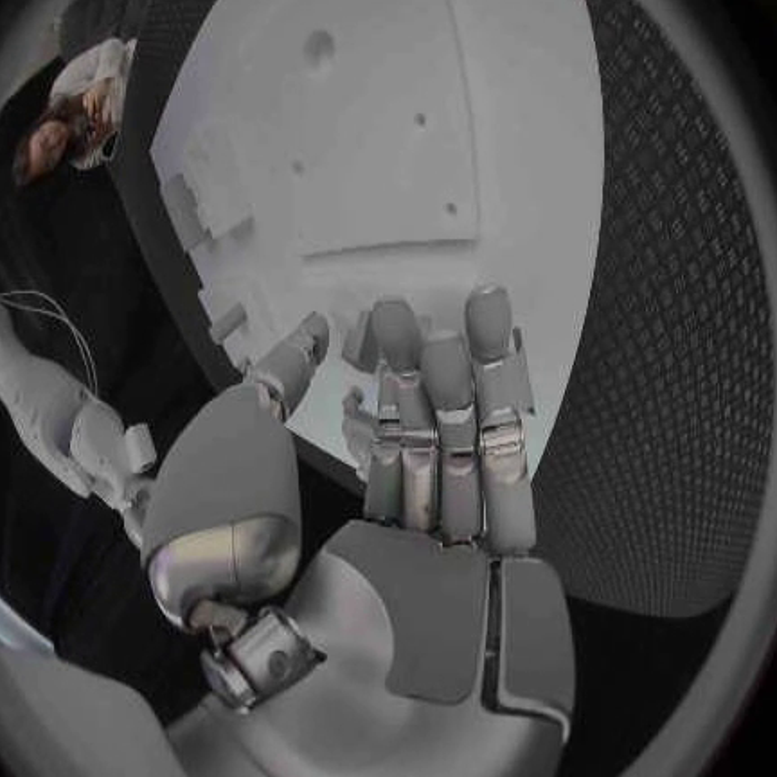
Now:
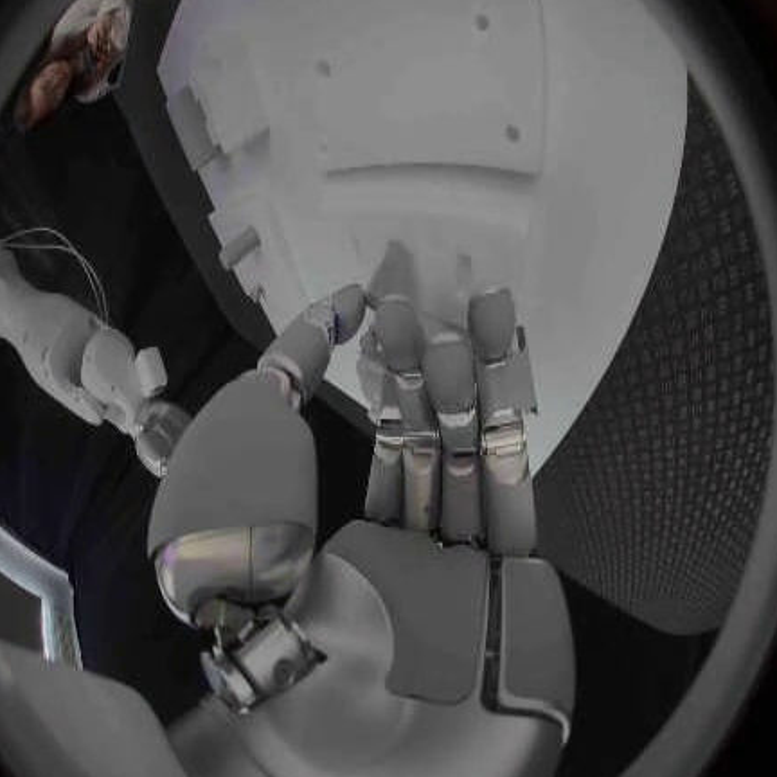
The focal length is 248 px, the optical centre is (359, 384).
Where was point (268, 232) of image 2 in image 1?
[254, 309]
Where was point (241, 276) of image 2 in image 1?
[229, 349]
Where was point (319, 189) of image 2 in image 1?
[298, 271]
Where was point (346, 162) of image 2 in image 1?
[320, 248]
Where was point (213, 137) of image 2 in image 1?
[203, 223]
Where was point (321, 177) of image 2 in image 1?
[299, 260]
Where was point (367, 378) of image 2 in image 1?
[353, 438]
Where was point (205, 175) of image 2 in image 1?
[196, 256]
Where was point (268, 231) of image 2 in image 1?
[254, 307]
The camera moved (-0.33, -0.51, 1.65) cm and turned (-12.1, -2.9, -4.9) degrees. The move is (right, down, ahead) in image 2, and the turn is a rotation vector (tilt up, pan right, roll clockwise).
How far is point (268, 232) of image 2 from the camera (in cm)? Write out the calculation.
Match in image 1: (254, 309)
Lens distortion: too large to triangulate
Estimated depth ≈ 18.2 cm
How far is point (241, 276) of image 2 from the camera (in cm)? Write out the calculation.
Match in image 1: (229, 349)
Lens distortion: too large to triangulate
Estimated depth ≈ 27.8 cm
